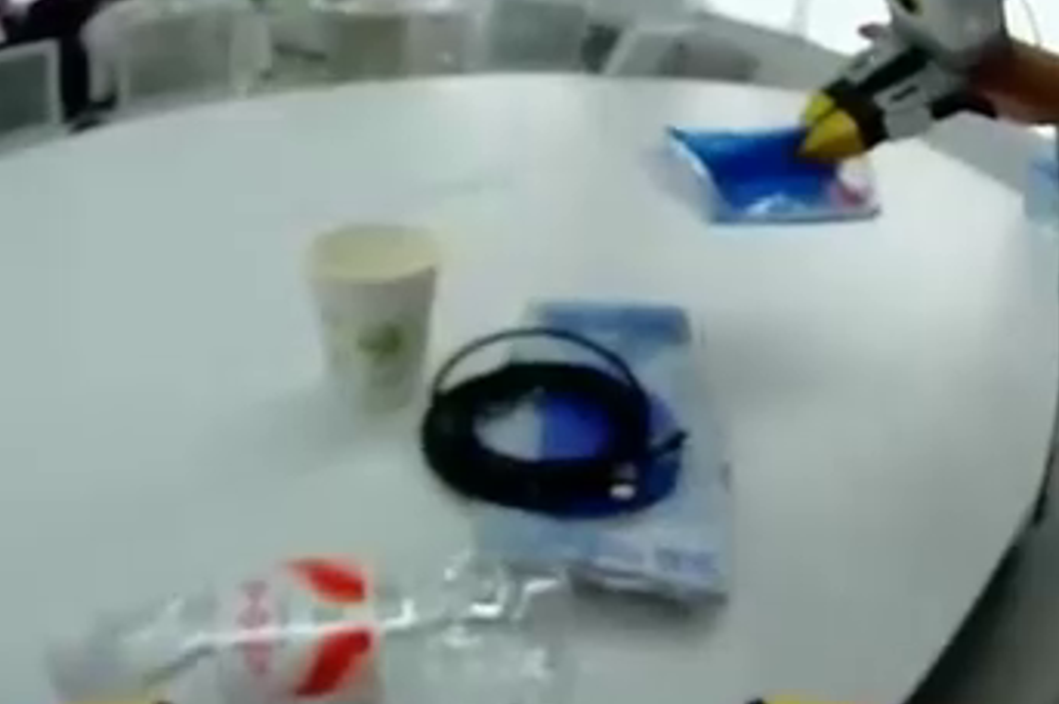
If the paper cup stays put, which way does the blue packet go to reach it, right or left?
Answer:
left
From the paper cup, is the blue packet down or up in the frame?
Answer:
up
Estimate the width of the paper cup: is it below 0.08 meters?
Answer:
yes
